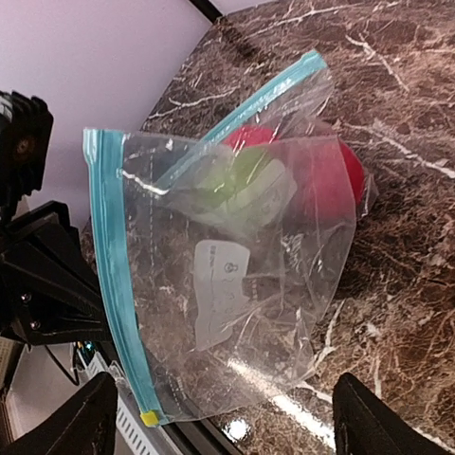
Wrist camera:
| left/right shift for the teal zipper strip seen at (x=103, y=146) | 5cm to the left |
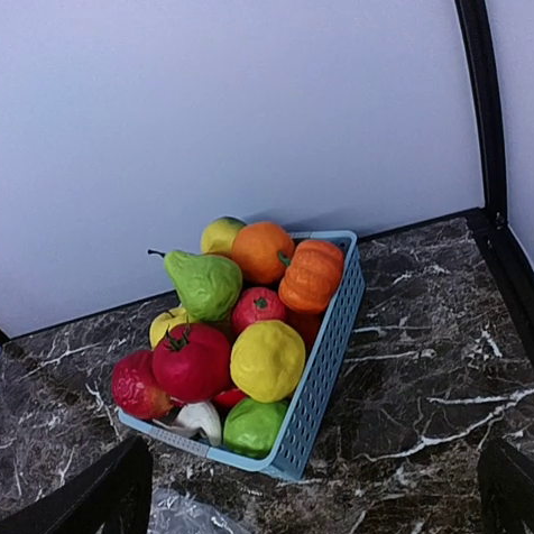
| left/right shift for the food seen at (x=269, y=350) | 4cm to the left |
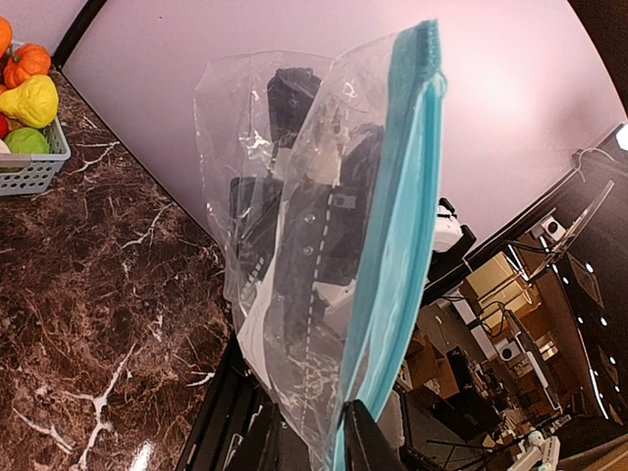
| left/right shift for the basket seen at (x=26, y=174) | 35cm to the left |
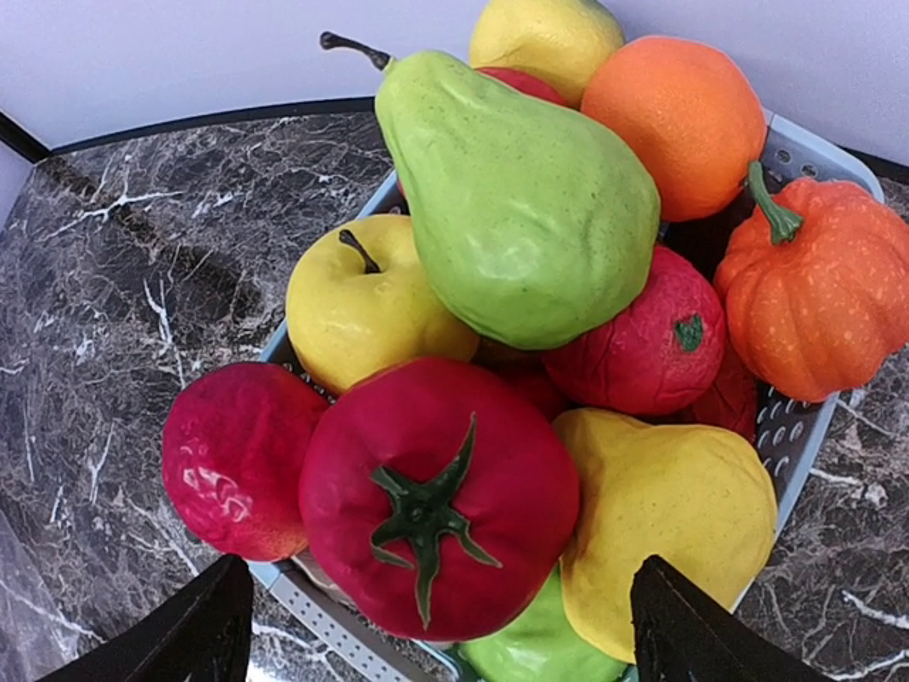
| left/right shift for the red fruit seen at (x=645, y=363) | 6cm to the right |
